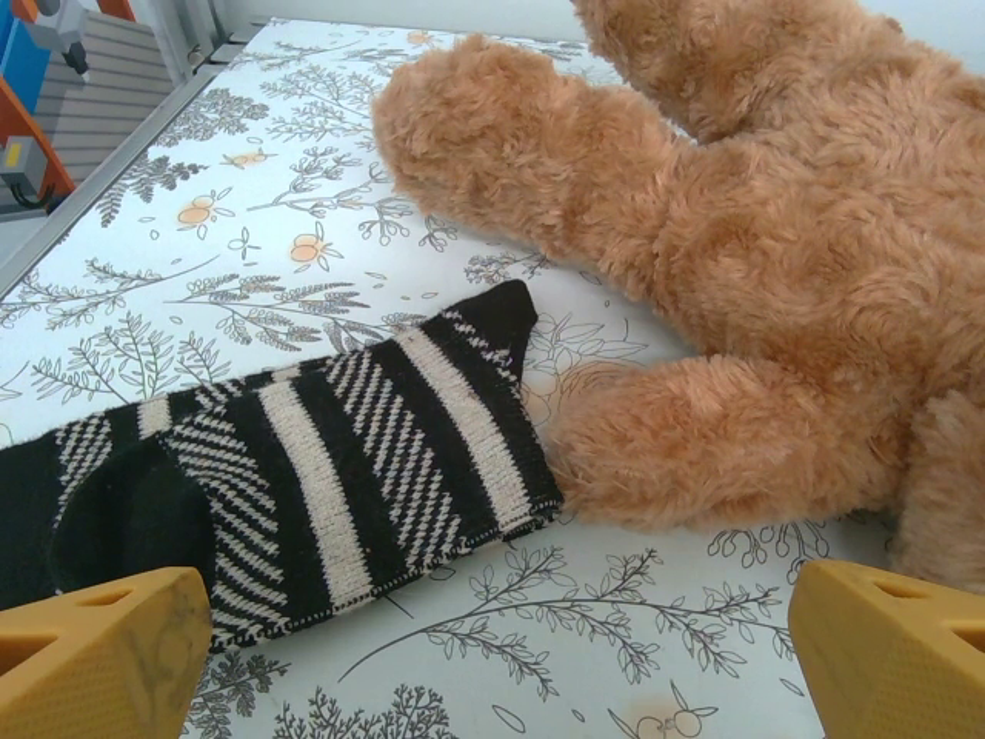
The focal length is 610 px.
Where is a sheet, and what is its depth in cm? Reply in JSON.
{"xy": [254, 245], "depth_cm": 25.1}
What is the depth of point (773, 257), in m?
0.157
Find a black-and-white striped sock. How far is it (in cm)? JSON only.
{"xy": [330, 485], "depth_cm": 16.7}
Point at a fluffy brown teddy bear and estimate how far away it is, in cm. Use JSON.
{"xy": [805, 234], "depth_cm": 15.2}
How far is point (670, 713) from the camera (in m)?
0.144
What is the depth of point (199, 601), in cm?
9.3
